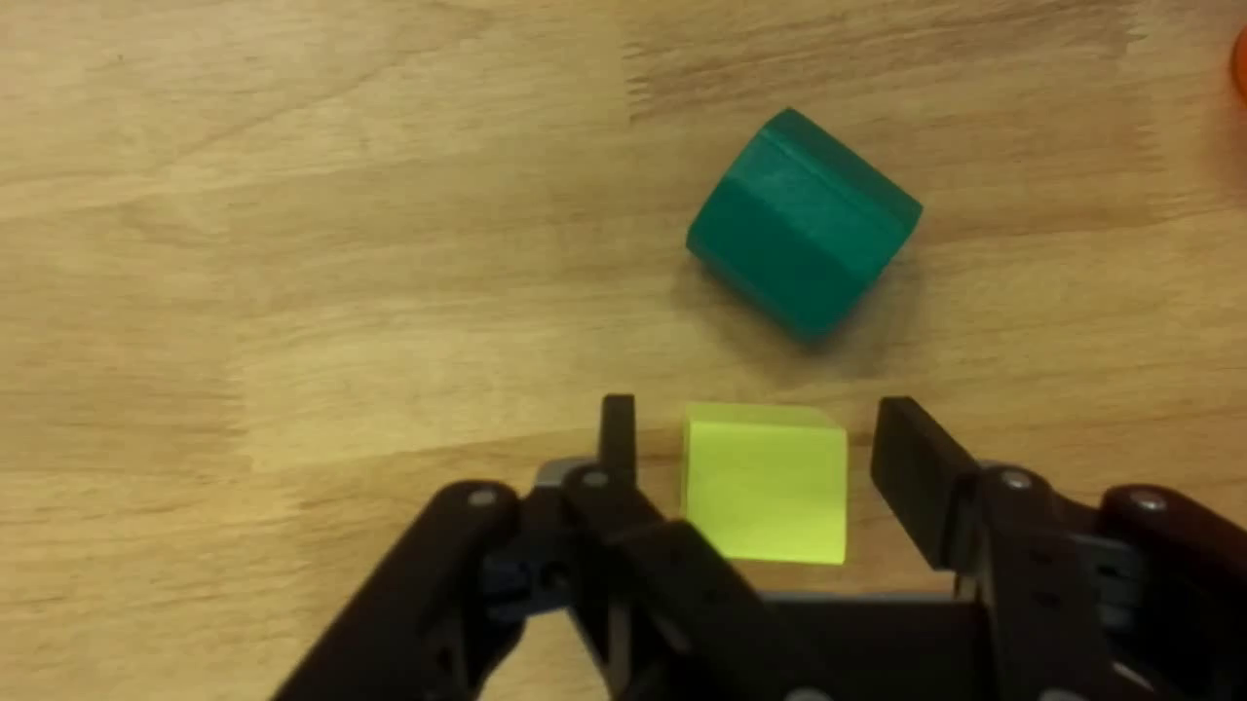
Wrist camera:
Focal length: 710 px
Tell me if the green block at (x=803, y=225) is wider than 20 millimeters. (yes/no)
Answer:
yes
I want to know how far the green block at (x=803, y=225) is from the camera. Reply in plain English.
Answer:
The camera is 147 millimeters from the green block at (x=803, y=225).
